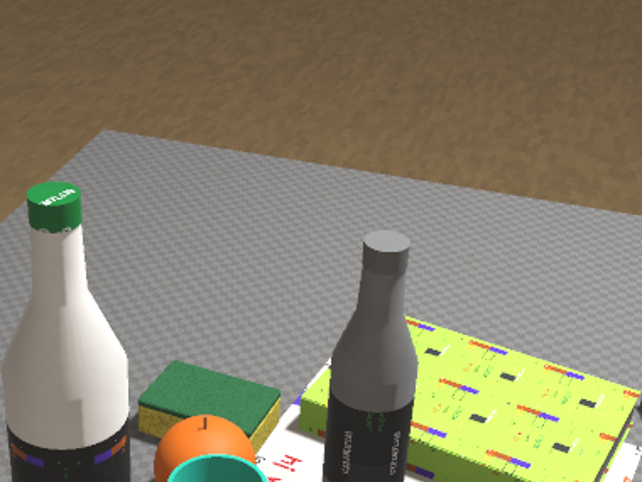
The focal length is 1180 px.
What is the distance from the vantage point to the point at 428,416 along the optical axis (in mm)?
936

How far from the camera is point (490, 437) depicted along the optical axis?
36.14 inches

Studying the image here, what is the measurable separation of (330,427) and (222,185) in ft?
1.877

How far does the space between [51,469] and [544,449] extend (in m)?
0.396

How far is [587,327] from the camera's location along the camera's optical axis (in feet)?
3.709

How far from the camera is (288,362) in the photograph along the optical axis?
1.048 meters

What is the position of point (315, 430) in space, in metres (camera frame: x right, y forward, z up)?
(-0.005, 0.956, -0.154)

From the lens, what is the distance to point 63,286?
662 millimetres

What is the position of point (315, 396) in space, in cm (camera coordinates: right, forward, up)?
(-0.5, 95.0, -12.6)

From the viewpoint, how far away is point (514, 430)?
0.928 m

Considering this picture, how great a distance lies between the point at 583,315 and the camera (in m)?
1.149

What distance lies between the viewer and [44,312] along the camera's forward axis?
0.668 meters

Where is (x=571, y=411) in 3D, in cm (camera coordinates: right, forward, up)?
(20.1, 95.4, -13.7)

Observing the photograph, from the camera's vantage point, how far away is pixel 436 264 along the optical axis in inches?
48.00
